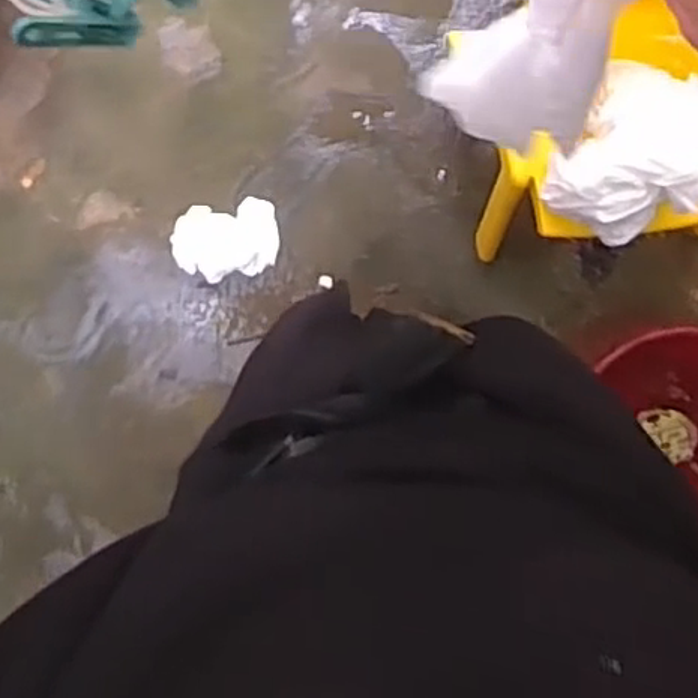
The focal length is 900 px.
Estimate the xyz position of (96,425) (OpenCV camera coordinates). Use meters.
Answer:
(-0.384, 0.114, 1.374)

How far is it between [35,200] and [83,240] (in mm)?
100

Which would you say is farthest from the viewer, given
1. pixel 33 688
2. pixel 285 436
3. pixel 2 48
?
pixel 2 48

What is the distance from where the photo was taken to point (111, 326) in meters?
1.365

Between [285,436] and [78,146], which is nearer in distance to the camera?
[285,436]

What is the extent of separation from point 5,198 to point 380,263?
589 mm

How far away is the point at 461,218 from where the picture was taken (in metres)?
1.381

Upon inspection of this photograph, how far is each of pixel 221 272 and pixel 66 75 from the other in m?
0.399

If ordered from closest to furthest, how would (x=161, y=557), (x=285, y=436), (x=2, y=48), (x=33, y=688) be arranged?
(x=33, y=688), (x=161, y=557), (x=285, y=436), (x=2, y=48)

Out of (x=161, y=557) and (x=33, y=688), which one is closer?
(x=33, y=688)

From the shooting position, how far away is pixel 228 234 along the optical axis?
1.340 metres

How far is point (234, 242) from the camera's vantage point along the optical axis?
1.339 metres

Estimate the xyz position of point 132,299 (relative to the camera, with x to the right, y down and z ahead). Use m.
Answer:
(-0.332, -0.075, 1.363)

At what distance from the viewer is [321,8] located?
1.336 m

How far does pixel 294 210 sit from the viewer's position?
1.361 metres

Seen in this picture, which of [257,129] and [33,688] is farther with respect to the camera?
[257,129]

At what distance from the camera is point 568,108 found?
0.585m

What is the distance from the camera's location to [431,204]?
1371mm

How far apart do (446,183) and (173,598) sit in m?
1.128

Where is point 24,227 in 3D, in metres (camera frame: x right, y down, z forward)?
(-0.501, -0.185, 1.339)

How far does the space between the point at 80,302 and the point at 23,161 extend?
24.0cm

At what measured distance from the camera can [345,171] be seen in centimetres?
135.9

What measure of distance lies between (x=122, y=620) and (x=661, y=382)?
3.957ft
